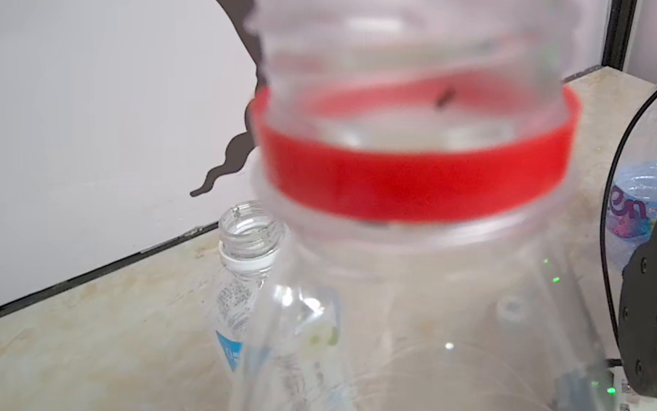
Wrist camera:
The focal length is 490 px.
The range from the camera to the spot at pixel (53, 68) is 51.5 cm.
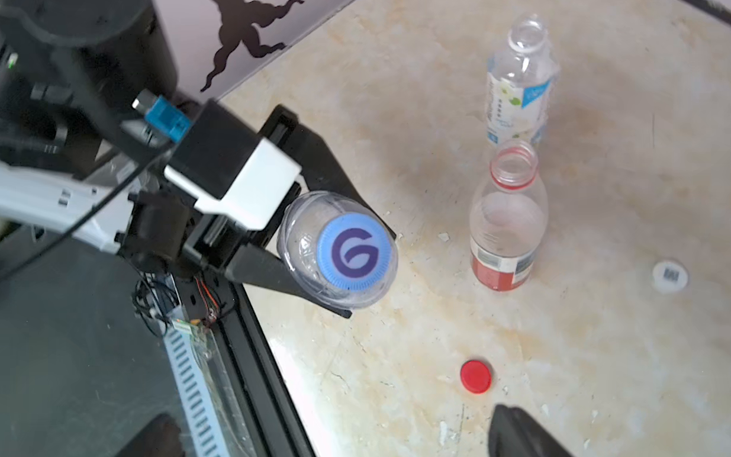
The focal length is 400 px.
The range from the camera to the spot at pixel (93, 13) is 17.0 cm.
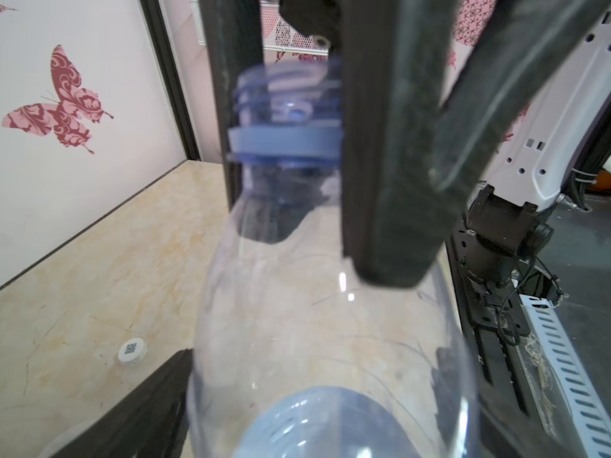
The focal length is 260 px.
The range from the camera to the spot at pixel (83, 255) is 47.8 cm.
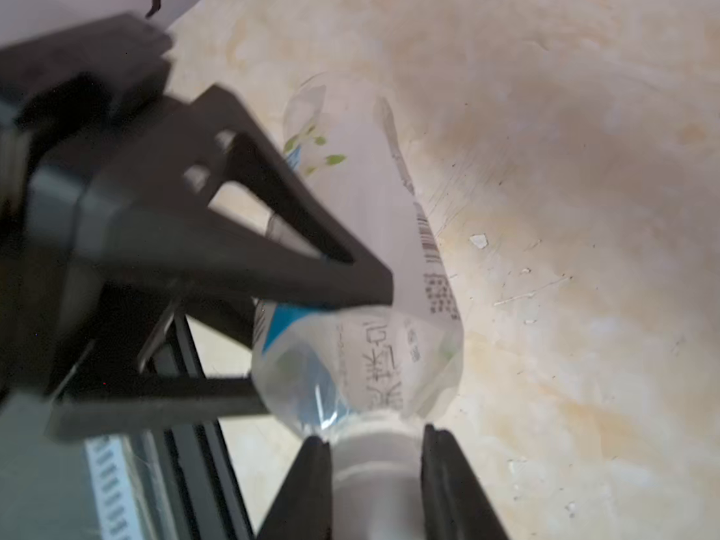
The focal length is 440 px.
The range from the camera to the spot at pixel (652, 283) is 29.1 cm.
